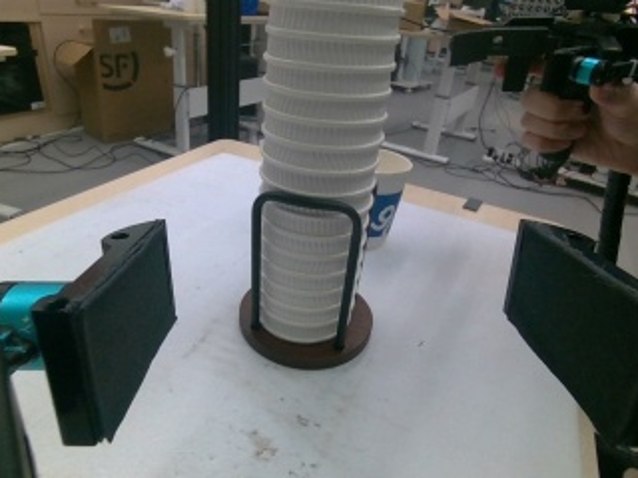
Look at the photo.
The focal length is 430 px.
- Distance from camera: which is greater, the spot at (495, 204) or the spot at (276, 245)?
- the spot at (495, 204)
- Do you have the table in sight? Reply YES or NO.
- YES
